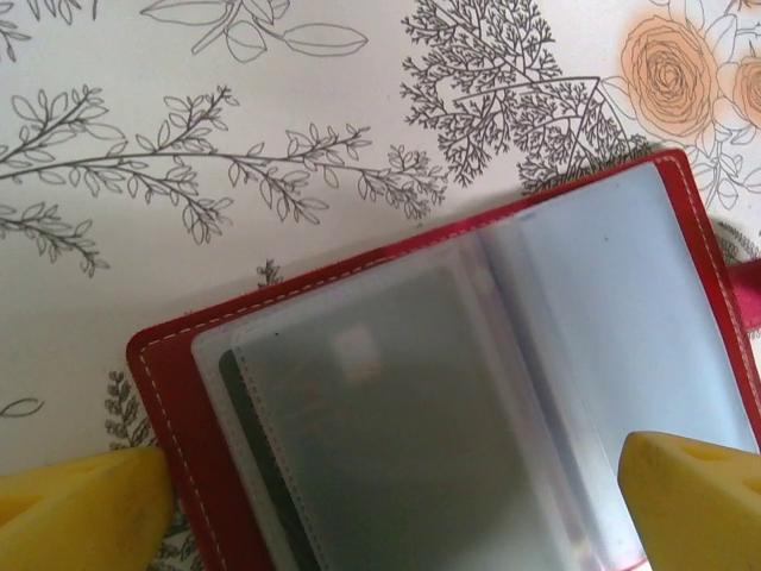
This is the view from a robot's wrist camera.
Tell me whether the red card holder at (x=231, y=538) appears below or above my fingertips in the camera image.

below

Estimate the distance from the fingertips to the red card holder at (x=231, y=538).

1.5 inches

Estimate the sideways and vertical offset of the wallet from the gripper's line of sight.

right by 0.2 inches; up by 0.1 inches

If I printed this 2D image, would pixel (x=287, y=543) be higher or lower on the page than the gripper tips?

lower

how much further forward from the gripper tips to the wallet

0.5 inches

